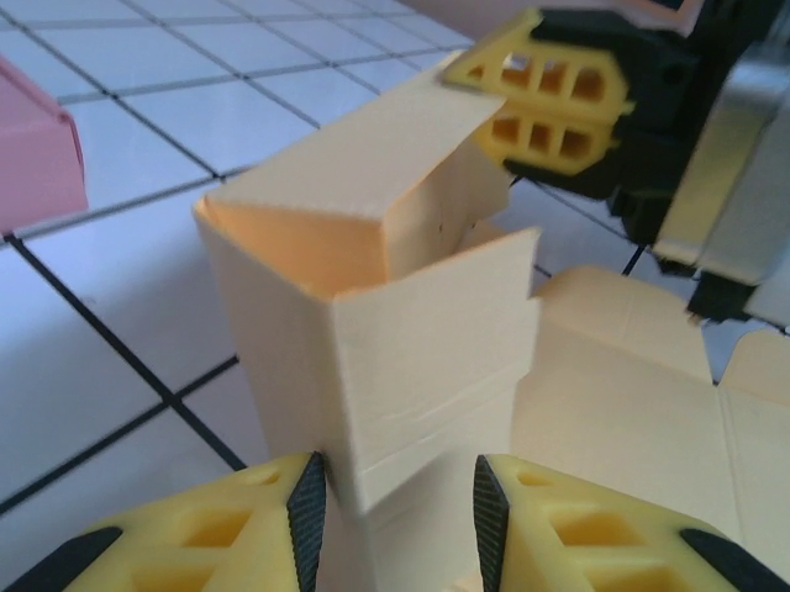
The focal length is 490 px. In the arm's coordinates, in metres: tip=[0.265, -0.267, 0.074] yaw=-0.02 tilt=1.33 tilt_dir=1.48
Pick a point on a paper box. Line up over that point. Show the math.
Paper box: pixel (395, 334)
Where the gripper would land: (400, 476)
Error right in the picture ≈ -0.010 m
Error up in the picture ≈ 0.005 m
Picture right, in the arm's axes = (cos(yaw), sin(yaw)) = (cos(-0.02), sin(-0.02)) = (1.000, -0.020)
Picture up, in the arm's axes = (-sin(yaw), cos(yaw)) = (0.020, 1.000)
Move = error right × picture right + error up × picture up = -0.010 × (1.000, -0.020) + 0.005 × (0.020, 1.000) = (-0.010, 0.005) m
Goal = tip + move = (0.265, -0.267) + (-0.010, 0.005) = (0.255, -0.262) m
Length of the move = √((-0.010)² + 0.005²) = 0.011 m
Already lined up (within 0.02 m)? 0.011 < 0.02, so yes
